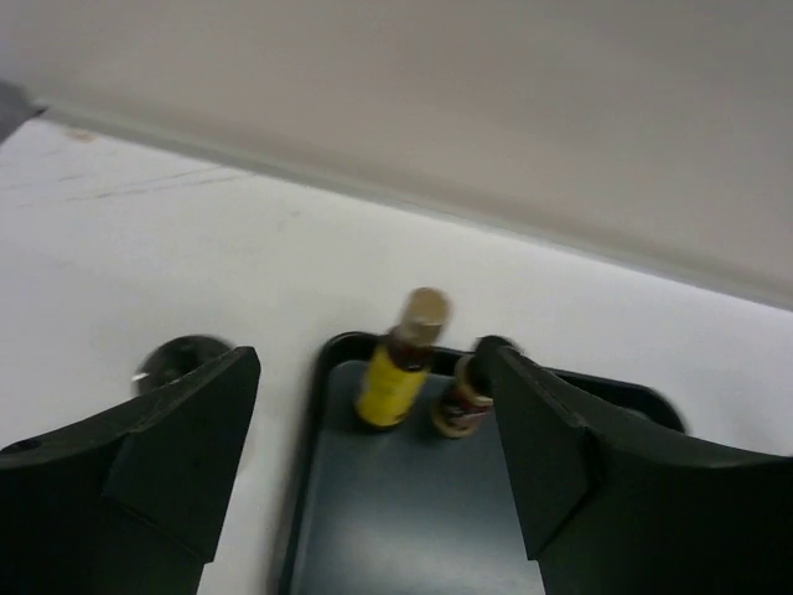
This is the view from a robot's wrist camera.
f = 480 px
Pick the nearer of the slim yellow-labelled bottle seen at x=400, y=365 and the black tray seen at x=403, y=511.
The slim yellow-labelled bottle is nearer.

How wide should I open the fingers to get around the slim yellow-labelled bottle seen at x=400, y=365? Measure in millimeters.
Just about 38 mm.

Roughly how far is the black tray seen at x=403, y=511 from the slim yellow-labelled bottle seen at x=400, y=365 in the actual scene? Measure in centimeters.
The distance is about 12.8 cm.

